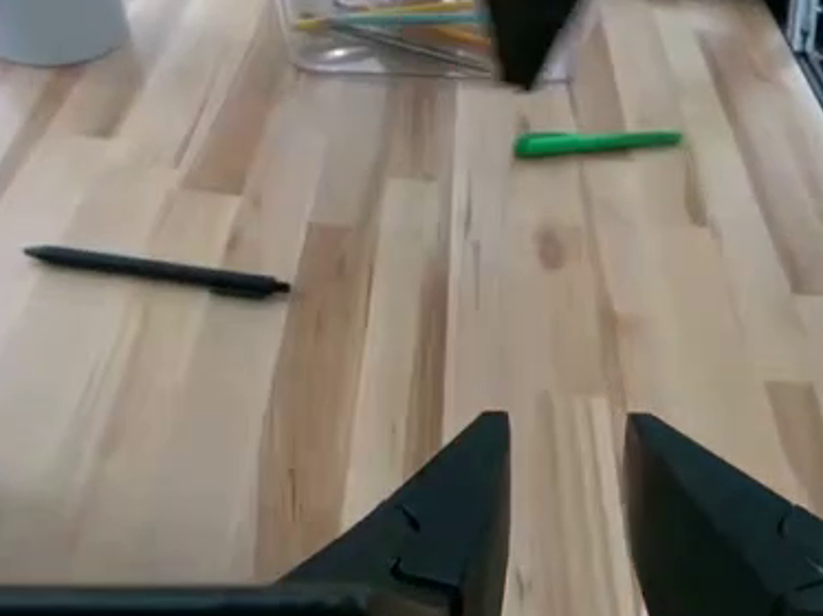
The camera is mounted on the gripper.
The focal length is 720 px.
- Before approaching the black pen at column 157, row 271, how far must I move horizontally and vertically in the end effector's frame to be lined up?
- Left by 21.0 centimeters; down by 5.2 centimeters.
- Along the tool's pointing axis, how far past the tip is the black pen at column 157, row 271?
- 28.6 centimeters.
